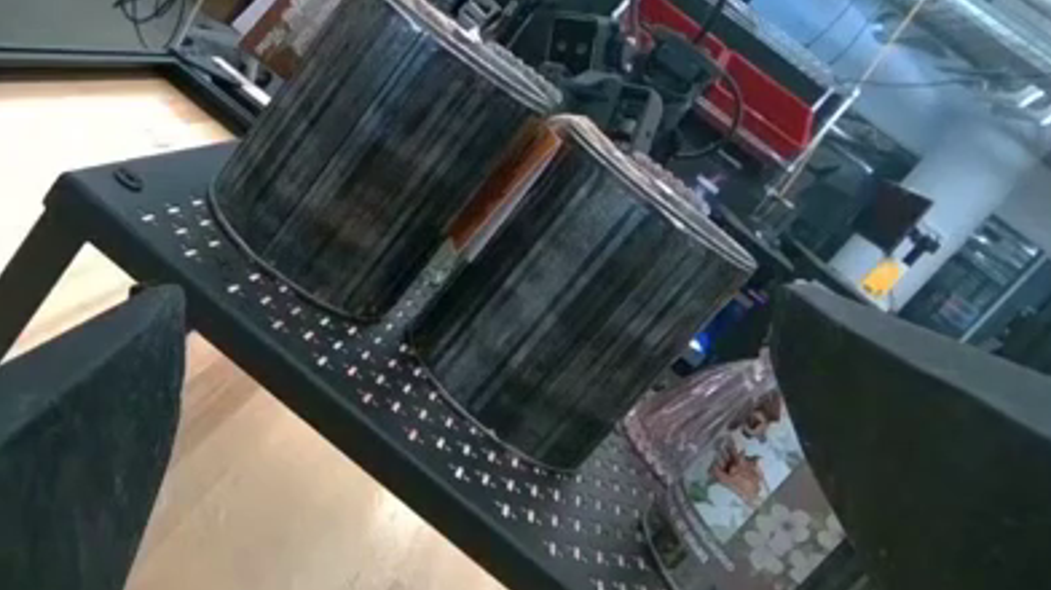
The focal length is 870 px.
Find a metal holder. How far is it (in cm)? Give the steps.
Pixel: (408, 108)
Endpoints: (287, 283), (459, 31)
Size in pixels = sqrt((459 - 287)^2 + (283 - 31)^2) = 305 px
Actual size ≈ 9.4 cm
Depth = focal length * actual size / size in pixels = 870 * 9.4 / 305 = 26.8 cm
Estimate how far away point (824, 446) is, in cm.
9.6
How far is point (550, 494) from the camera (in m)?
0.27
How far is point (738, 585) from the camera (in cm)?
25.2
